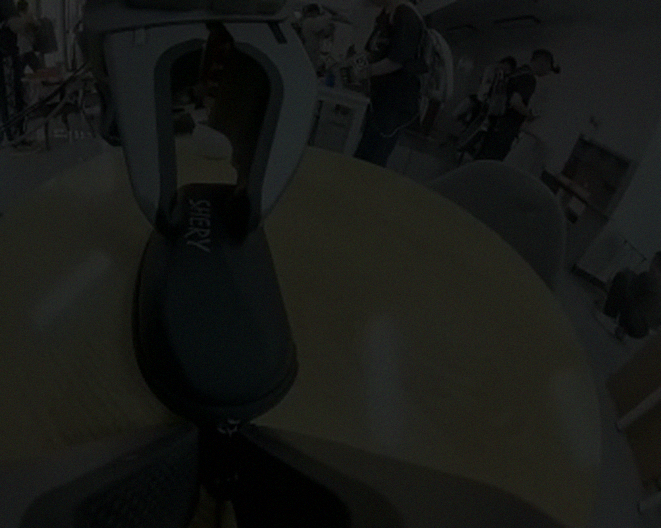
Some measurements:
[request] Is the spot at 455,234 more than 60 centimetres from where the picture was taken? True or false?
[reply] false
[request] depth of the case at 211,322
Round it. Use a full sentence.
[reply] The range from the camera to the case at 211,322 is 10 centimetres.
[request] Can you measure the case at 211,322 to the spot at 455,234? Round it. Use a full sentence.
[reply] From the case at 211,322 to the spot at 455,234 it is 36 centimetres.
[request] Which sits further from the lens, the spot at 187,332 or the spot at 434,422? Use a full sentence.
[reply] From the camera's viewpoint, the farther of the spot at 434,422 and the spot at 187,332 is the spot at 434,422.
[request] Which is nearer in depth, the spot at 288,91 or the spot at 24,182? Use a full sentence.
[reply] Of the two, the spot at 288,91 and the spot at 24,182, the one nearest the camera is the spot at 288,91.
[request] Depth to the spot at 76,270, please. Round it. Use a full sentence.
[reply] The spot at 76,270 sits 14 centimetres from the camera.
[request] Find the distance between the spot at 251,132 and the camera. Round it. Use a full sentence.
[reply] The range from the camera to the spot at 251,132 is 14 centimetres.
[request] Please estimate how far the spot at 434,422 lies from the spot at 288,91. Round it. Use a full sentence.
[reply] The distance separating the spot at 434,422 and the spot at 288,91 is roughly 19 centimetres.
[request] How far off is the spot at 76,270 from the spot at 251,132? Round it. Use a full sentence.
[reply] A straight line from the spot at 251,132 to the spot at 76,270 would be 14 centimetres long.
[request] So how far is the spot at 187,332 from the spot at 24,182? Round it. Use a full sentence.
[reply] Between the spot at 187,332 and the spot at 24,182, the distance is 257 centimetres.
